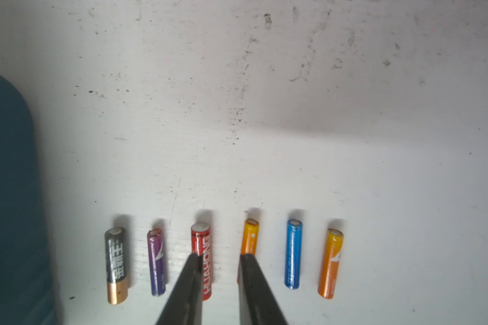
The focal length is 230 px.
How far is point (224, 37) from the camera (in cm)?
15.2
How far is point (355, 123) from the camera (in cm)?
15.1
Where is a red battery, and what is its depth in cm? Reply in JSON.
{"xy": [199, 228], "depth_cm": 15.7}
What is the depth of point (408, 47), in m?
0.14
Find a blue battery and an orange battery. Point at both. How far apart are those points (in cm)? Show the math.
Blue battery: at (294, 235), depth ~ 15.3 cm
Orange battery: at (335, 236), depth ~ 15.3 cm
Offset in the image plane ~ 2.7 cm
Depth offset = 15.3 - 15.3 = 0.0 cm
Distance = sqrt(offset in the image plane**2 + depth offset**2) = sqrt(2.7**2 + 0.0**2) = 2.7 cm
